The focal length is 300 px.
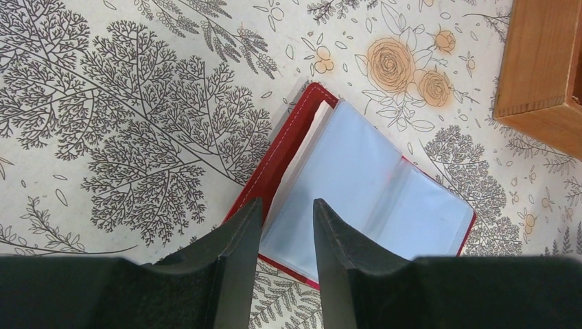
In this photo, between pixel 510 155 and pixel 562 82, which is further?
pixel 510 155

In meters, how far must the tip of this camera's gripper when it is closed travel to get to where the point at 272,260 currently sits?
0.04

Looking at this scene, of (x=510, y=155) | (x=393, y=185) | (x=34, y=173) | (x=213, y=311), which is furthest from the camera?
(x=510, y=155)

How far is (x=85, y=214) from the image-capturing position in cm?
14.4

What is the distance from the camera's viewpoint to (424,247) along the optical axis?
0.19 metres

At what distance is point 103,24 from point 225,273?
0.491 ft

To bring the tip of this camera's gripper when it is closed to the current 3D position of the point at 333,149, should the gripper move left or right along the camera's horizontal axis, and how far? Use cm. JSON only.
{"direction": "right", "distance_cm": 2.5}

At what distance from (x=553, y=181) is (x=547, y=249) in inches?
2.33

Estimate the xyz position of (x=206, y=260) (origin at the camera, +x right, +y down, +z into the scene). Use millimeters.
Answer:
(-21, 23, 73)

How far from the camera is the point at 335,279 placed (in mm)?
83

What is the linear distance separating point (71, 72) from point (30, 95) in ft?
0.07

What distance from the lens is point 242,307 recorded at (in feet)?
0.32

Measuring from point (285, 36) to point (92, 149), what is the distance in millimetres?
124

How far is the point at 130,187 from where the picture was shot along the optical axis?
150 mm

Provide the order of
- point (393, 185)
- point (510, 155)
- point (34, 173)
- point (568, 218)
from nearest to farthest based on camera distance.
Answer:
point (34, 173)
point (393, 185)
point (510, 155)
point (568, 218)

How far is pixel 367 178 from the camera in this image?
17.5cm

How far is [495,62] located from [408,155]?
0.12 m

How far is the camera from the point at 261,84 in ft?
0.57

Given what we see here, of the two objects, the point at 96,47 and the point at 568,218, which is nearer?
the point at 96,47

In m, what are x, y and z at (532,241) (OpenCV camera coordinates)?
(0.201, 0.062, 0.244)

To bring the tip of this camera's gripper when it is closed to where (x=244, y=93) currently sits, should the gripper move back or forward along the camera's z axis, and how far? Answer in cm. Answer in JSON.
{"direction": "forward", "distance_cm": 2.2}

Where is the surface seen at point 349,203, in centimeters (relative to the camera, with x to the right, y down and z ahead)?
(3.3, 2.1, 17.2)

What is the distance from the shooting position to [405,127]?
20.7cm

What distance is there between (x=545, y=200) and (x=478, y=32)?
6.08 inches

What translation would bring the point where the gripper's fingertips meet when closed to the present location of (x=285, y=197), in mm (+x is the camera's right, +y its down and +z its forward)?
(-2, -3, 9)

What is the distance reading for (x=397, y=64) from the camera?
20.7cm

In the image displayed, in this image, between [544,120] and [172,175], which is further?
[544,120]
